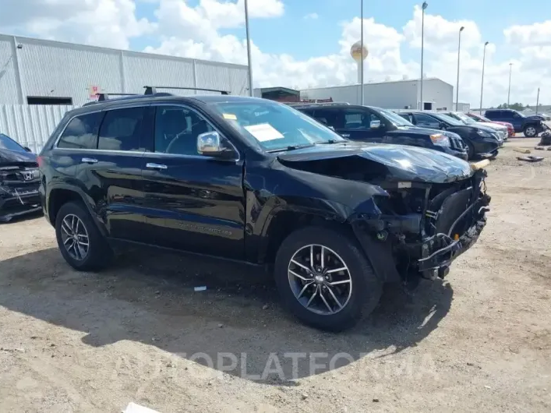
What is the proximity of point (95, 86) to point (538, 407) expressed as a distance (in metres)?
27.9

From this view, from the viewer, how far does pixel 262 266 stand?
416 cm

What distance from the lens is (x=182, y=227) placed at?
4.45 m

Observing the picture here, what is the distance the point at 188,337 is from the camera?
3899mm

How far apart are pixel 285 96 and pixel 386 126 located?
109 feet

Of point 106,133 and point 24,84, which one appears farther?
point 24,84

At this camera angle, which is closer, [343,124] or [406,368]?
[406,368]

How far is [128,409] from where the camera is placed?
2.96 metres

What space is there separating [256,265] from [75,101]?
84.4 ft

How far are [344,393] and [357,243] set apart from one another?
42.2 inches

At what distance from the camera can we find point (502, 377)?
10.3 feet

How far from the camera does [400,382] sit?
315 cm

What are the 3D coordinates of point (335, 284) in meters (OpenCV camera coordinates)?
(0.46, 0.60, 3.73)

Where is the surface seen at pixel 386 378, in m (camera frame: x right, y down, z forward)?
(0.74, 1.14, 3.21)

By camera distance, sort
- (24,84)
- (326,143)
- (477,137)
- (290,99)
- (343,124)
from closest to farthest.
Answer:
1. (326,143)
2. (343,124)
3. (477,137)
4. (24,84)
5. (290,99)

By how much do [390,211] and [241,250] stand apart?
1329 mm

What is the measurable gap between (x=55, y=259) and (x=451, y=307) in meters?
4.80

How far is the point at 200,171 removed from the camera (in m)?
4.25

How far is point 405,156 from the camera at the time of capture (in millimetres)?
3935

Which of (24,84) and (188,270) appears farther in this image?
(24,84)

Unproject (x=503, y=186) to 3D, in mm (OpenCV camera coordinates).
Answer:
(4976, -434, 10543)

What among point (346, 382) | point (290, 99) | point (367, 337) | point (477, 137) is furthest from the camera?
point (290, 99)

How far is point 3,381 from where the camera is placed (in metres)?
3.35
